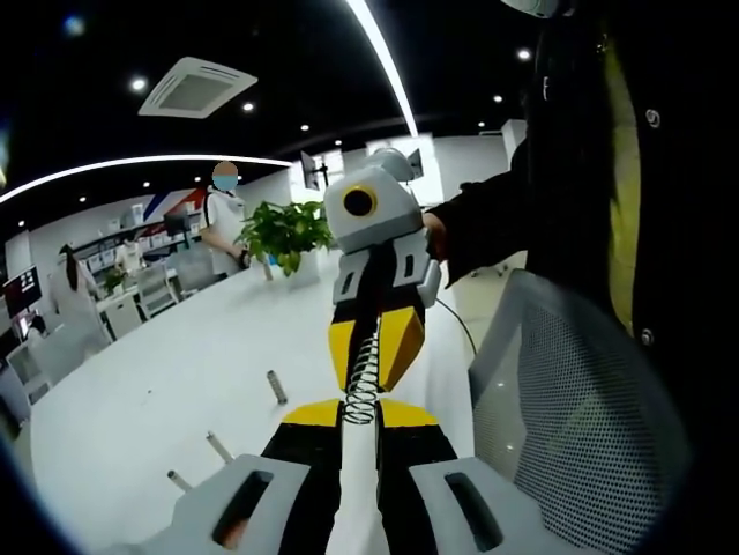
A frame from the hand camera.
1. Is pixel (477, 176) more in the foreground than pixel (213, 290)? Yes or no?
no
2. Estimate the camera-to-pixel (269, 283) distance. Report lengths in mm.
1001 mm
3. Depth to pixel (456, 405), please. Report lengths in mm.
274 mm
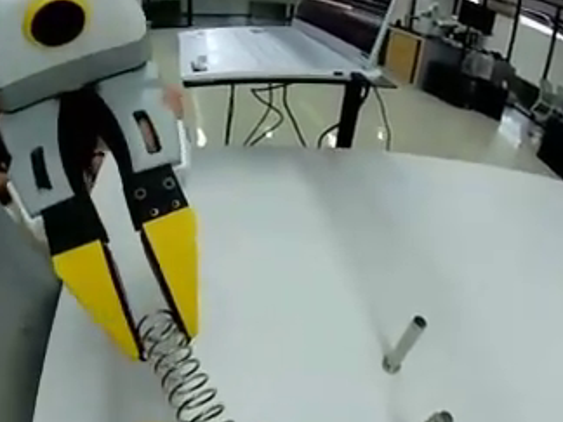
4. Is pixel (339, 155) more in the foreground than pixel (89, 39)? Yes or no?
no
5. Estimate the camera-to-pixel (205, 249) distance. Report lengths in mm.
359 mm
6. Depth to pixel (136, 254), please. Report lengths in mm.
340 mm
